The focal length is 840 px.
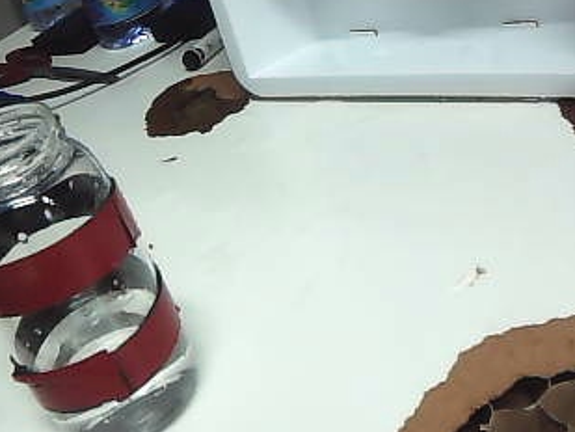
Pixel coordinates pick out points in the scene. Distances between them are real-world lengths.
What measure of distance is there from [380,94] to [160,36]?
0.29 m

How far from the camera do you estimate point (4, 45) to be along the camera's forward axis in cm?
89.8

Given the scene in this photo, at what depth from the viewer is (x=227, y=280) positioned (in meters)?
0.40

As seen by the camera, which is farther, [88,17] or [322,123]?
[88,17]

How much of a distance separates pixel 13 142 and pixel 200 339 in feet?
0.42

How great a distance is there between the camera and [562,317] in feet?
1.02

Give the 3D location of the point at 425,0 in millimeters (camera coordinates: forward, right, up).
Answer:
(506, 80, 125)

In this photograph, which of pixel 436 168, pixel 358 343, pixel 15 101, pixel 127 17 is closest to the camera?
pixel 358 343

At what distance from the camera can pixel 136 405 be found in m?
0.31

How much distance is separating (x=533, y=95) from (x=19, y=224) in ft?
0.93

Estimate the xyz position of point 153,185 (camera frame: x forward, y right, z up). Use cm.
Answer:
(51.1, -8.1, 1.9)

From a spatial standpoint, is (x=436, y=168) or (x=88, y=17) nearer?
(x=436, y=168)

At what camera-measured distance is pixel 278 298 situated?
37.6 cm

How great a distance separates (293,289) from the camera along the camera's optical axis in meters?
0.38

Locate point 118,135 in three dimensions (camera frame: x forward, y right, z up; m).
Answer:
(0.594, -0.119, 0.057)

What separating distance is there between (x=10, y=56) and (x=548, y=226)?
616 millimetres

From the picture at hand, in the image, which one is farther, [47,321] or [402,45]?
[402,45]

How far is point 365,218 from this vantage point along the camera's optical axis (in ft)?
1.34

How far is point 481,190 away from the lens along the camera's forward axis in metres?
0.40

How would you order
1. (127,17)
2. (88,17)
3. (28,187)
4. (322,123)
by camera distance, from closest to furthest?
(28,187)
(322,123)
(127,17)
(88,17)

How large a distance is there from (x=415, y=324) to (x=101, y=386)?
123 millimetres

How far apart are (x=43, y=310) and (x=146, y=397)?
0.172 ft

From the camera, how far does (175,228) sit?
0.46 meters
